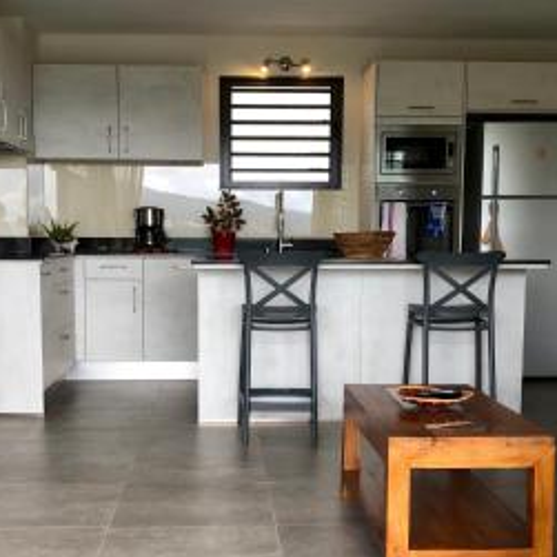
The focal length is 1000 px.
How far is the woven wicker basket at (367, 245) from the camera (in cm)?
584.0
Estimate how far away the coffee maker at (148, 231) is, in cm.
774.0
